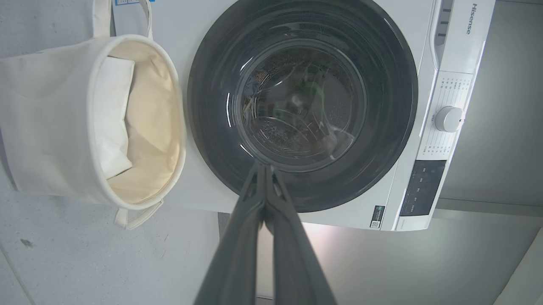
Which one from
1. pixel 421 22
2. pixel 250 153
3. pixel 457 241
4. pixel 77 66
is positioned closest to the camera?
pixel 77 66

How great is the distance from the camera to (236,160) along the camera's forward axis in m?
0.48

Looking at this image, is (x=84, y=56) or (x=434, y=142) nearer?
(x=84, y=56)

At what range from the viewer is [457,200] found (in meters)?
1.21

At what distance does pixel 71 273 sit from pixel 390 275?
5.316ft

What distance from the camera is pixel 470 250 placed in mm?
1213

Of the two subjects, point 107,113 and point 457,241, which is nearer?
point 107,113

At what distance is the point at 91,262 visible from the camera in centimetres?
53.9

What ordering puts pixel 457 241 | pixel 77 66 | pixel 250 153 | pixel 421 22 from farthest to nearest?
pixel 457 241 → pixel 250 153 → pixel 421 22 → pixel 77 66

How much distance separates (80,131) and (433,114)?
54.4 cm

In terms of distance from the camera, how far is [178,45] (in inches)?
16.06

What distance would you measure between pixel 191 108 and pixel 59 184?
0.25 metres

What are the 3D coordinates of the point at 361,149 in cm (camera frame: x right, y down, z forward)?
(19.6, 0.5, 44.7)

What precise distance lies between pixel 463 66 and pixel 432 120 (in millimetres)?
102

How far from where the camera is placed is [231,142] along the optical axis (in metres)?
0.48

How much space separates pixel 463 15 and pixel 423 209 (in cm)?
37.2

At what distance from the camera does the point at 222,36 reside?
39.8cm

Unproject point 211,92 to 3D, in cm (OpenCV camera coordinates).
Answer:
(-12.5, -11.6, 43.4)

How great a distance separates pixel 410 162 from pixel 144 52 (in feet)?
1.74

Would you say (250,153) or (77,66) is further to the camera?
(250,153)

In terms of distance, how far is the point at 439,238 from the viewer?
122.2cm

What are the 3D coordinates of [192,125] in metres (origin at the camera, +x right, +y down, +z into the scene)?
(-0.172, -0.050, 0.455)

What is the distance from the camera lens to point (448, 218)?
1217 millimetres
